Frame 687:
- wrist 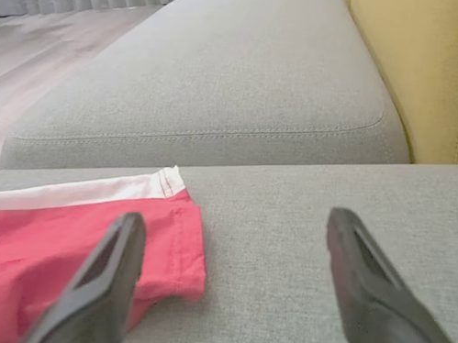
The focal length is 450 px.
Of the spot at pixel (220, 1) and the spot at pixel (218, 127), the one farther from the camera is the spot at pixel (220, 1).
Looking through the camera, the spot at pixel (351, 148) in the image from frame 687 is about 0.546 m away.
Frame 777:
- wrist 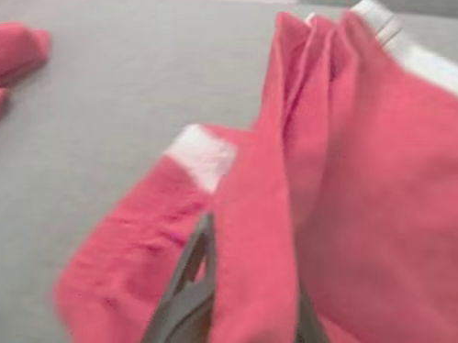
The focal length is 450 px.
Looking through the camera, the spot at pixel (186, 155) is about 0.173 m away.
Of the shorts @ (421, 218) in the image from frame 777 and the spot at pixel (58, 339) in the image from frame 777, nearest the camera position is the shorts @ (421, 218) in the image from frame 777.
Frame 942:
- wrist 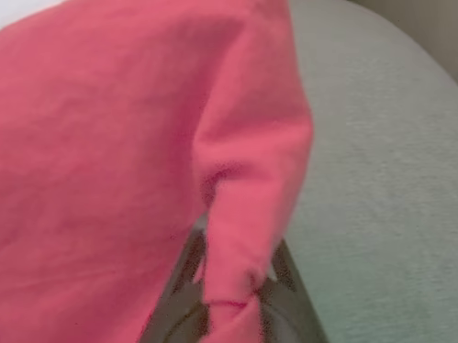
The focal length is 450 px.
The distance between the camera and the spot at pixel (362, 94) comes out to 0.286 m.
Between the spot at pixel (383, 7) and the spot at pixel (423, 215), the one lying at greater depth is the spot at pixel (383, 7).
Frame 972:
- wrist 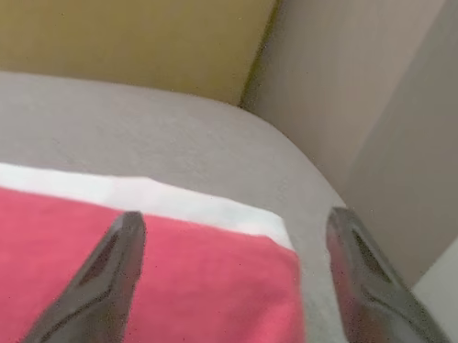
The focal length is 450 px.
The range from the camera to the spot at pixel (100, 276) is 0.087 m.
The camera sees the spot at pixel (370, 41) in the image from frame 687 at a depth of 0.909 m.
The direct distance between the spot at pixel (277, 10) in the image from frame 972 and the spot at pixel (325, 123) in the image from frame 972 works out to 0.146 m.
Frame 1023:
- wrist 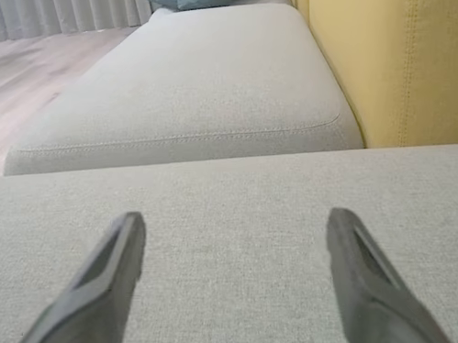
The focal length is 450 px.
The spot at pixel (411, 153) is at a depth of 0.451 m.
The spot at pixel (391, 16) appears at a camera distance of 0.555 m.
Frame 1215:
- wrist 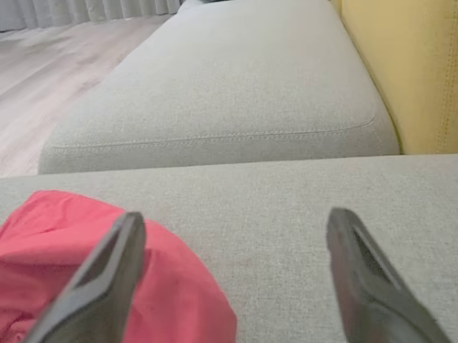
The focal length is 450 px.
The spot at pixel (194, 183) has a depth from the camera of 0.453 m.
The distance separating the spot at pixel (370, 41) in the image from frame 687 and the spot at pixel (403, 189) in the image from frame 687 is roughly 0.652 m.
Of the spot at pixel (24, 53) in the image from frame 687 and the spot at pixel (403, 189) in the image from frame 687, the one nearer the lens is the spot at pixel (403, 189) in the image from frame 687.
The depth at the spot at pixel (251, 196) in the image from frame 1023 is 0.389 m.
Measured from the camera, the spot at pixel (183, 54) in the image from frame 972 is 0.444 m away.
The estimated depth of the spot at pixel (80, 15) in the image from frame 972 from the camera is 0.392 m.
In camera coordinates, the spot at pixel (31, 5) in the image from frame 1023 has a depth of 3.748 m.
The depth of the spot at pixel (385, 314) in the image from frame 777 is 0.122 m.
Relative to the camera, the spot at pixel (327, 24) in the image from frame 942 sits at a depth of 0.353 m.
